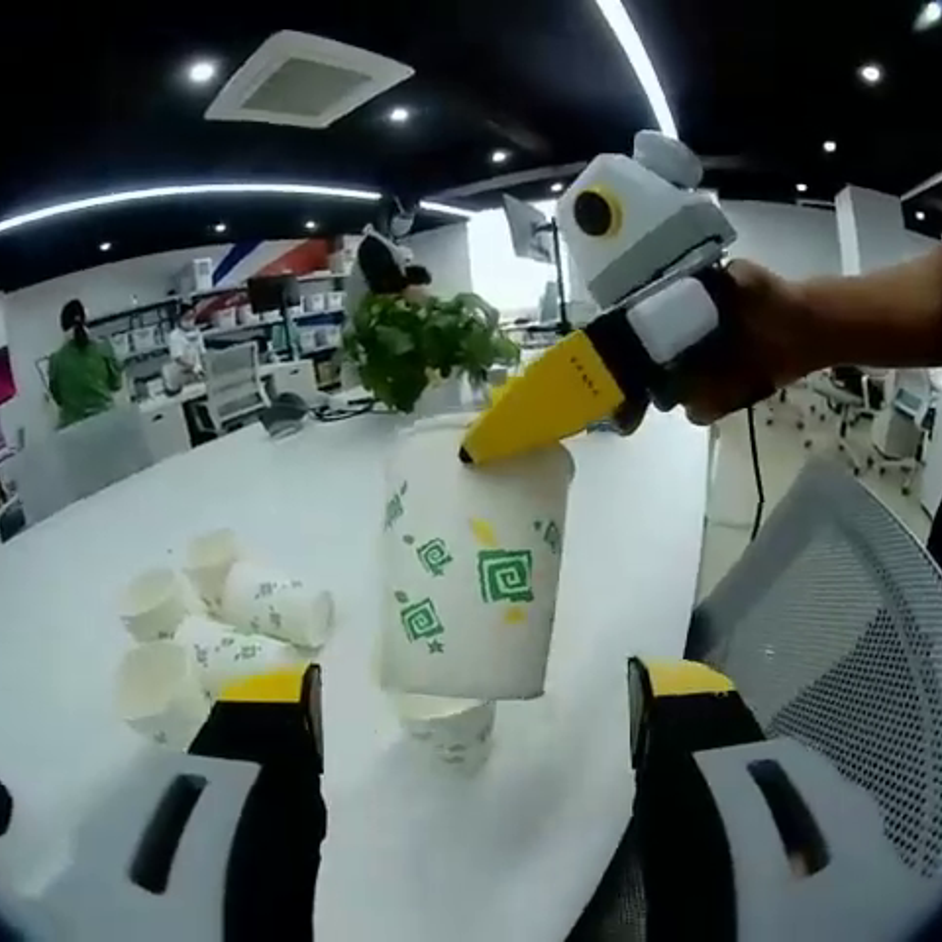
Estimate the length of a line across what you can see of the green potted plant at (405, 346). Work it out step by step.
Actual size ≈ 30.9 cm
Opposite edges: (357, 367), (492, 310)
Apparent size = √((492 − 357)² + (367 − 310)²) = 147 px
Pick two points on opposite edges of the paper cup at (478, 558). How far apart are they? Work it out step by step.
Actual size ≈ 5.4 cm
Opposite edges: (383, 548), (558, 567)
Apparent size = √((558 − 383)² + (567 − 548)²) = 176 px
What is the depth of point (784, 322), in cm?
15.6
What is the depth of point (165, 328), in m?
4.004
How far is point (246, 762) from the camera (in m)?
0.055
